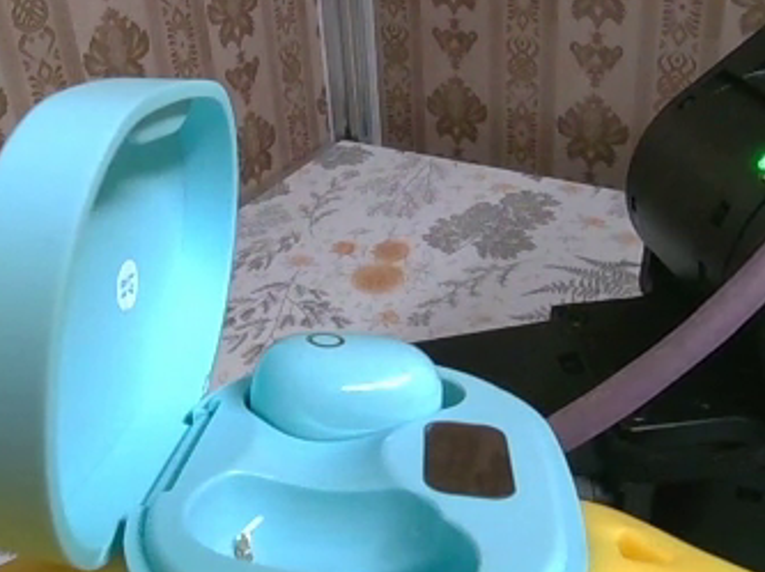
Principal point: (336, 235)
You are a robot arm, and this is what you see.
Suppose the camera sits at the origin with axes x right, y down, z forward. Where, in cm, is the lid?
Answer: (-1.9, 1.2, 5.7)
Estimate the camera-relative 3D coordinates of the seated earbud. Units: cm. Axes: x right, y down, z forward.
Answer: (-0.2, 1.5, 9.1)
